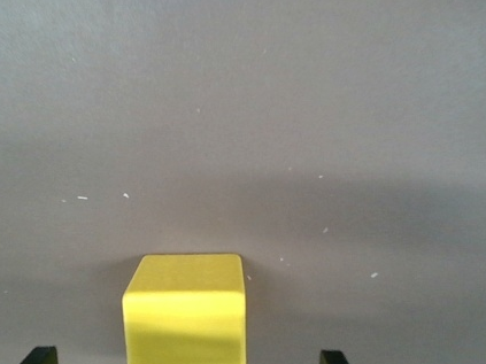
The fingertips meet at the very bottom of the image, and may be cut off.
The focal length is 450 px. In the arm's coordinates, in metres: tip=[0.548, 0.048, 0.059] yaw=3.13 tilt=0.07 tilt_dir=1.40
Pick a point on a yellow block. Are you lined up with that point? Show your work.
Yellow block: at (186, 325)
Going straight down, the gripper lands at: (195, 341)
Error right in the image ≈ -0.003 m
Error up in the image ≈ 0.007 m
Image right, in the arm's axes = (cos(yaw), sin(yaw)) = (cos(3.13), sin(3.13)) = (-1.000, 0.012)
Image up, in the arm's axes = (-sin(yaw), cos(yaw)) = (-0.012, -1.000)
Move = error right × image right + error up × image up = -0.003 × (-1.000, 0.012) + 0.007 × (-0.012, -1.000) = (0.003, -0.007) m
New position = tip + move = (0.548, 0.048) + (0.003, -0.007) = (0.551, 0.041) m
Distance to move = √(0.003² + (-0.007)²) = 0.008 m
Lined up (within 0.02 m)? 0.008 < 0.02, so yes
